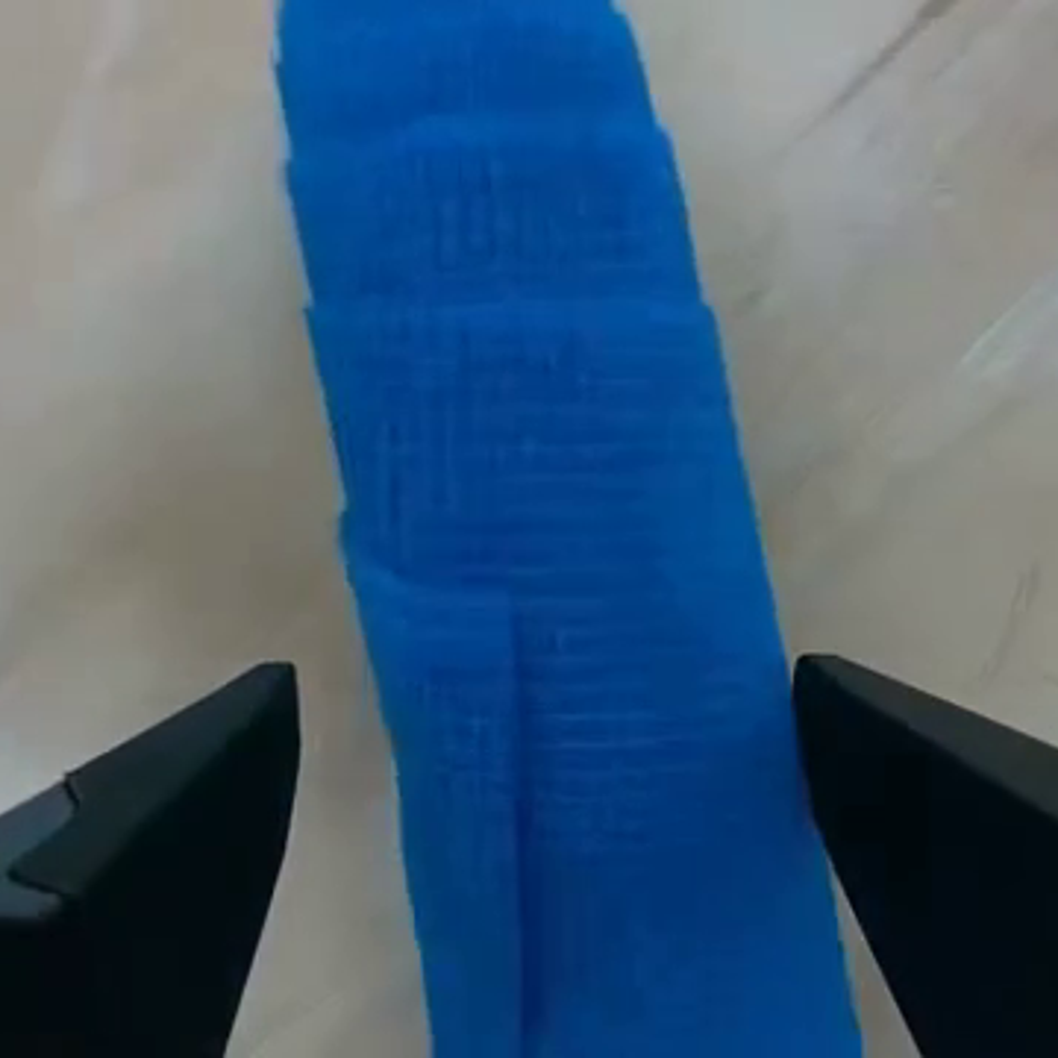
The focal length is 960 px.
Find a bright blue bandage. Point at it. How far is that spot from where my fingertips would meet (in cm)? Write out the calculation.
Where the fingertips would meet: pixel (556, 704), depth ≈ 11.0 cm
Bright blue bandage: pixel (533, 504), depth ≈ 9.9 cm
Ahead = object depth - fingertip depth = 9.9 - 11.0 = -1.1 cm
Right of the fingertips ≈ -0.3 cm
Down from the fingertips ≈ -2.3 cm
Total distance = √(ahead² + right² + down²) = √((-1.1)² + (-0.3)² + (-2.3)²) = 2.6 cm
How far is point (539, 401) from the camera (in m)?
0.10
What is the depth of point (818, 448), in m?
0.11
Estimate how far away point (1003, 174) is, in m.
0.11
